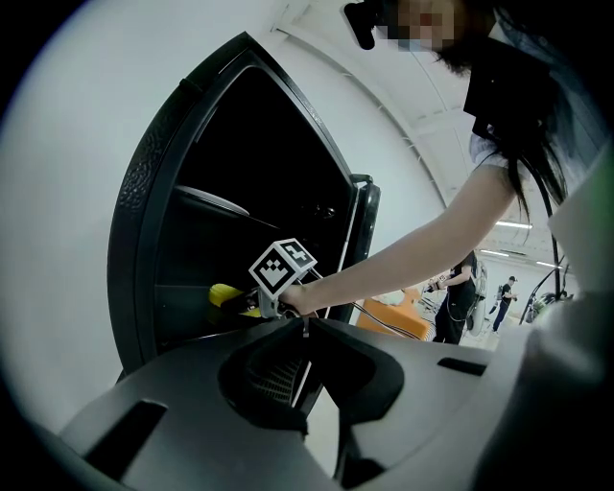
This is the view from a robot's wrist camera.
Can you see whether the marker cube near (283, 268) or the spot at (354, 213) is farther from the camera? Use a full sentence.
Between the spot at (354, 213) and the marker cube near (283, 268), the one that lies farther from the camera is the spot at (354, 213).

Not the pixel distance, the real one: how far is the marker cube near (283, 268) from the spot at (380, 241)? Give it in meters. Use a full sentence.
Measured point to point, the marker cube near (283, 268) and the spot at (380, 241) are 1.49 m apart.

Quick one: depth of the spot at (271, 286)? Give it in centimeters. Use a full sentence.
From the viewpoint of this photo, the spot at (271, 286) is 21 cm away.

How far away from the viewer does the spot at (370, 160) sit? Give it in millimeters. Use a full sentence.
The camera is separated from the spot at (370, 160) by 1257 mm.

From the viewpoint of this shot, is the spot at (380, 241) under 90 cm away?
No

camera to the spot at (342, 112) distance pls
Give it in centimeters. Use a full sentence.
Measured from the camera, the spot at (342, 112) is 103 cm away.

